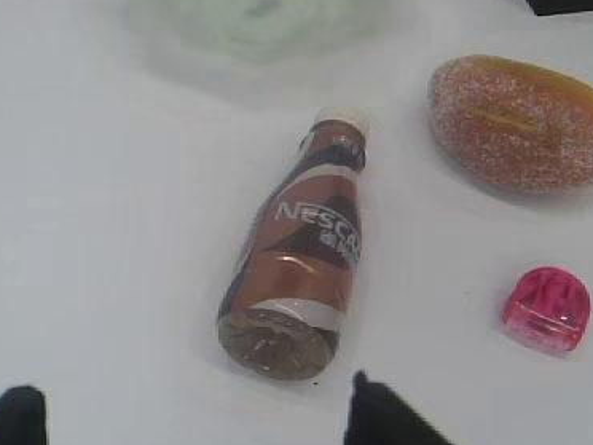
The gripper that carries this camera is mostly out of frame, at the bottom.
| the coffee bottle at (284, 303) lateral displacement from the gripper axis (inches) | right 1.6 |
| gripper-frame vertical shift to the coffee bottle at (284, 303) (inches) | down 3.2 |
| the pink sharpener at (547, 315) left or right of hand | right |
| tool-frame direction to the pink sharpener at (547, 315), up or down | down |
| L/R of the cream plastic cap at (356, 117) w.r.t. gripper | right |
